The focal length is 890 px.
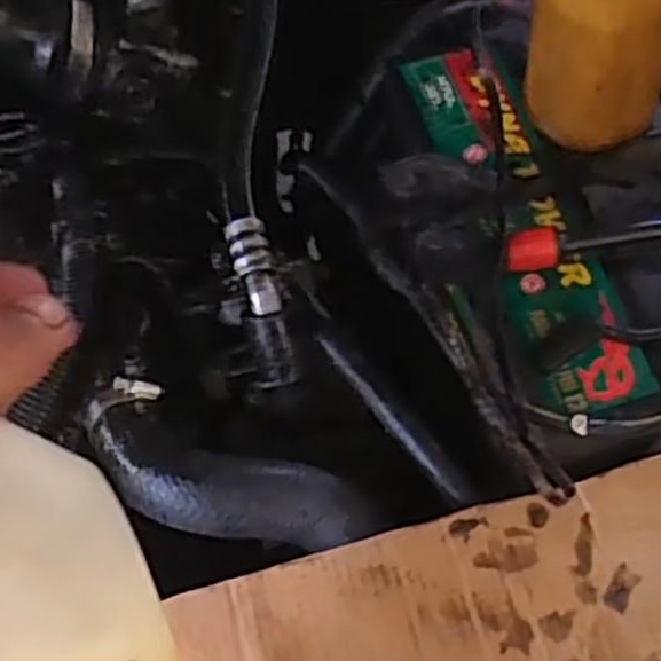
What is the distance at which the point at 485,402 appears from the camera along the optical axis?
47.1 centimetres

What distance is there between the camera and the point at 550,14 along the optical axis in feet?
1.677

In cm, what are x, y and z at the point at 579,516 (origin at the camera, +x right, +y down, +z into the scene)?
(13.6, 10.1, 46.5)

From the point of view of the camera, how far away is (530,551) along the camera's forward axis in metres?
0.458

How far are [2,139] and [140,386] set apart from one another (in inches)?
10.45

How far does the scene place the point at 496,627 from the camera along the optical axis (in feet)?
1.448

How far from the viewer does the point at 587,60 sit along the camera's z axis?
514mm

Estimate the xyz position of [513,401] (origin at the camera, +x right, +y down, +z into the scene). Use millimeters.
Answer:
(100, 39, 475)

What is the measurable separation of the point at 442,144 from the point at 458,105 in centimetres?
2.9

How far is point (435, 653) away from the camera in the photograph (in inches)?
17.21

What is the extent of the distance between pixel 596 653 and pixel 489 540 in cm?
8.2

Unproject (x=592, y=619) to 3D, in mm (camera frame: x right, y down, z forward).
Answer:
(139, 153, 441)

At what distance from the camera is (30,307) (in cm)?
29.5

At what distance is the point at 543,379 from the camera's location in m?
0.493

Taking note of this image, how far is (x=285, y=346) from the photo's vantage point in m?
0.548
